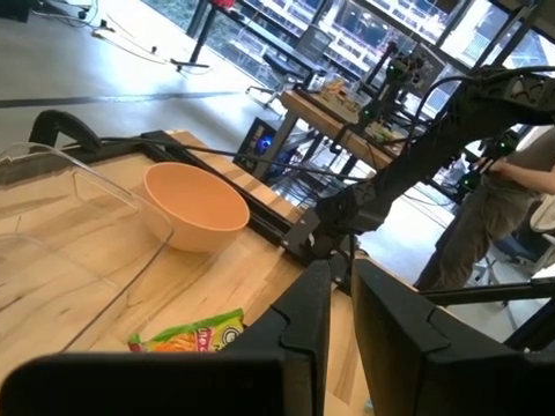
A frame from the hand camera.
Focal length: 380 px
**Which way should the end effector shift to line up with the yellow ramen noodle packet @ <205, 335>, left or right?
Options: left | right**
left

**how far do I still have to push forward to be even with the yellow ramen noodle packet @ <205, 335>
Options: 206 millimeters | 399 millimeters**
206 millimeters

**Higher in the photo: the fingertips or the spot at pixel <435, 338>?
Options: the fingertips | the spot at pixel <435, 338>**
the fingertips

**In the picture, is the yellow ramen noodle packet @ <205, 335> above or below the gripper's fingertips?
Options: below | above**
below

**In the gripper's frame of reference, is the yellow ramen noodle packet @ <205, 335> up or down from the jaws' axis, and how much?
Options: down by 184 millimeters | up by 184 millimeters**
down by 184 millimeters

